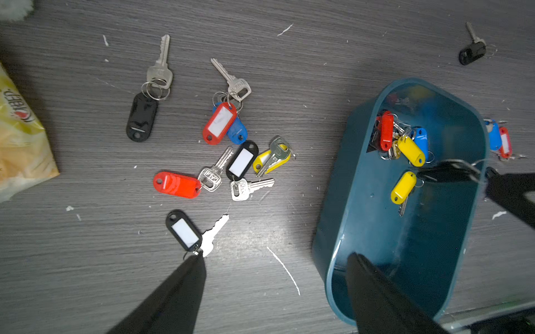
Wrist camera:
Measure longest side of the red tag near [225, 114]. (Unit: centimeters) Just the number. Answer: 4.9
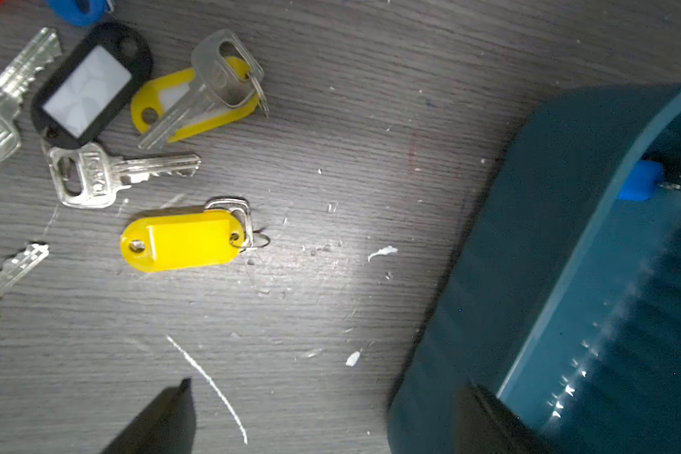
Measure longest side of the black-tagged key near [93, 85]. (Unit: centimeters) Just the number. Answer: 4.8
